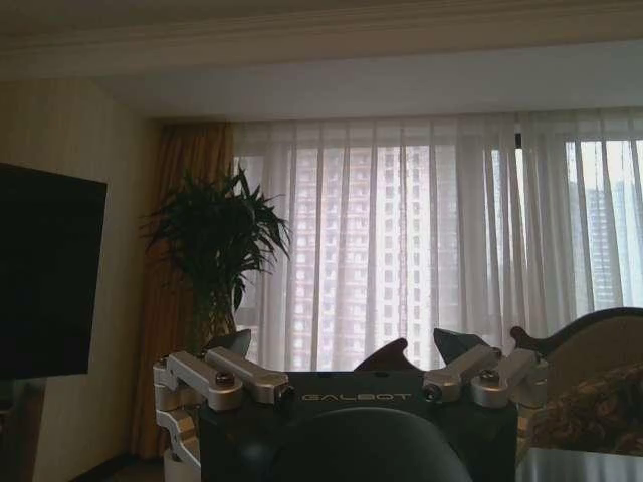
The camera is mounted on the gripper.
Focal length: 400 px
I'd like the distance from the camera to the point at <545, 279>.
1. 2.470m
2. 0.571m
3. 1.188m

1. 2.470m

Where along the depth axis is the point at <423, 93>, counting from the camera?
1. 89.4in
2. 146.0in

1. 89.4in

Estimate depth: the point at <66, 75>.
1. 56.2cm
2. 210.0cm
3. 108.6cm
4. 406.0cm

2. 210.0cm

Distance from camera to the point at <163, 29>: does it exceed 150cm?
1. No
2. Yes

2. Yes

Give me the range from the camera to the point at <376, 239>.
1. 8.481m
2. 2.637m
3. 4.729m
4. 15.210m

2. 2.637m

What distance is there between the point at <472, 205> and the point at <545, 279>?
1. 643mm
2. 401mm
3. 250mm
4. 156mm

1. 643mm

